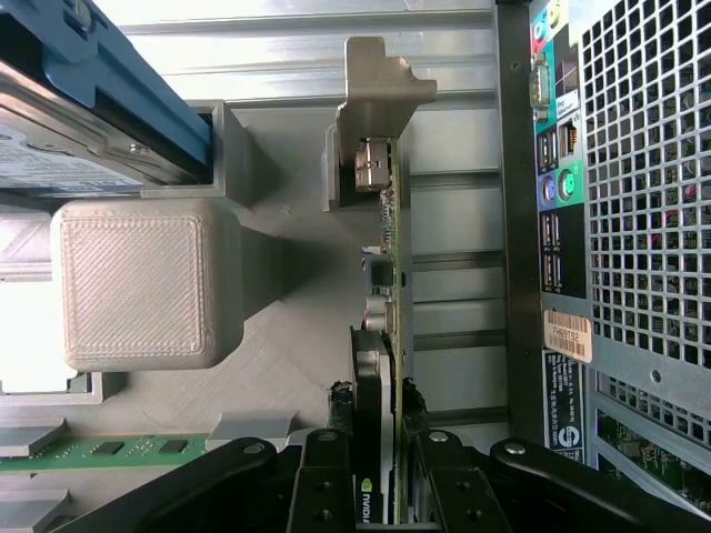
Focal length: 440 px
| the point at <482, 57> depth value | 8 in |
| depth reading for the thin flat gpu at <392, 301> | 6 in |
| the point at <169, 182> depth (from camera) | 7 in |
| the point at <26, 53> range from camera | 3 in |
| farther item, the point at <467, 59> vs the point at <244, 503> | the point at <467, 59> |
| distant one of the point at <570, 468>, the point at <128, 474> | the point at <128, 474> |
